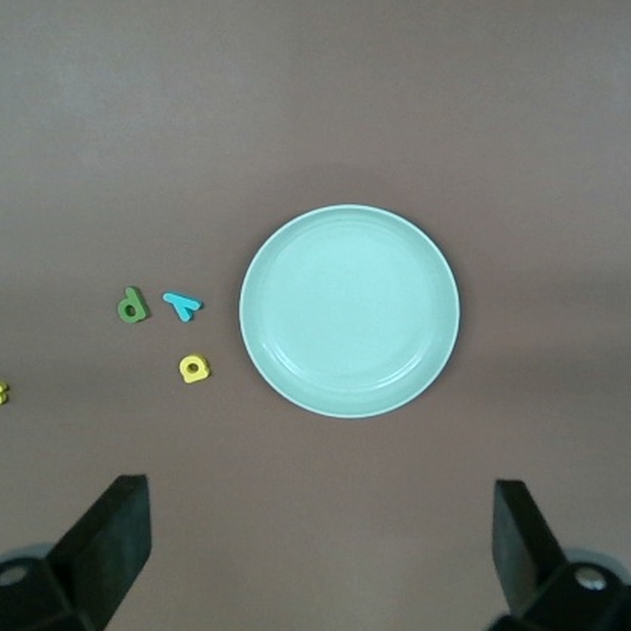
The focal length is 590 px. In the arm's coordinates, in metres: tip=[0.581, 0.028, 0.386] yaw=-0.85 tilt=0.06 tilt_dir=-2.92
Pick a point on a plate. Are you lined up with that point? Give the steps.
Plate: at (350, 298)
Spot straight below the gripper: (361, 274)
Error right in the picture ≈ -0.010 m
Error up in the picture ≈ -0.024 m
Picture right, in the arm's axes = (cos(yaw), sin(yaw)) = (cos(-0.85), sin(-0.85)) = (0.660, -0.751)
Picture up, in the arm's axes = (-sin(yaw), cos(yaw)) = (0.751, 0.660)
Move = error right × picture right + error up × picture up = -0.010 × (0.660, -0.751) + (-0.024) × (0.751, 0.660) = (-0.025, -0.008) m
Target = tip + move = (0.581, 0.028) + (-0.025, -0.008) = (0.556, 0.020) m
Length of the move = √((-0.025)² + (-0.008)²) = 0.026 m
Lined up (within 0.02 m)? 0.026 ≥ 0.02, so no
